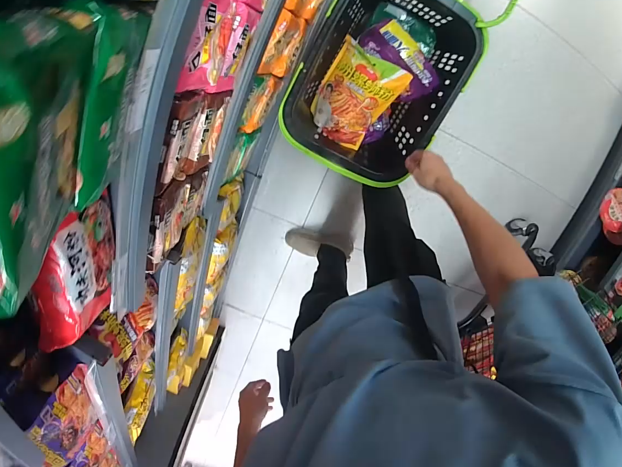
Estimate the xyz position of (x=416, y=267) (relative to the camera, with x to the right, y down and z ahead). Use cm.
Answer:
(19.2, 6.4, 59.3)

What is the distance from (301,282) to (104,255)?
3.890 ft

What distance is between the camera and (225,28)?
469 mm

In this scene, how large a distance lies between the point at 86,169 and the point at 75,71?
111mm

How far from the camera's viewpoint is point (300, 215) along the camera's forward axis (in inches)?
55.00

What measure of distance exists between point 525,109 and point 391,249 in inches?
37.83

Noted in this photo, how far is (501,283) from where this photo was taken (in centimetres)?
38.7

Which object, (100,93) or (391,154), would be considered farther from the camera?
(391,154)

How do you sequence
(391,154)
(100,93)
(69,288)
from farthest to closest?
(391,154), (69,288), (100,93)

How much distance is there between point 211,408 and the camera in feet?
7.447

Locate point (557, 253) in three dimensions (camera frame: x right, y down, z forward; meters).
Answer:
(1.121, 0.117, 1.240)

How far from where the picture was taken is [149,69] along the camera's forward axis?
30.9 cm

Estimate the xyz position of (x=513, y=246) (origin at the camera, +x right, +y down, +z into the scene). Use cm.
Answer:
(27.7, 2.3, 40.3)

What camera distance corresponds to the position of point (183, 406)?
4.248 ft

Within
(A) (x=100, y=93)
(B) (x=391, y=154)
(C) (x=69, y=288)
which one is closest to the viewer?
(A) (x=100, y=93)

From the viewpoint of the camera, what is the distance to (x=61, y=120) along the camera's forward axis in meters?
0.187

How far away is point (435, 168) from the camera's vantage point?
0.591 metres

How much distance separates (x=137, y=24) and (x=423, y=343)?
0.538 m

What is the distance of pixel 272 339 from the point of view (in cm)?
181.8

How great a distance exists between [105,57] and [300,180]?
43.85 inches

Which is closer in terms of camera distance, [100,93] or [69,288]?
[100,93]

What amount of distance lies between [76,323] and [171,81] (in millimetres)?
355
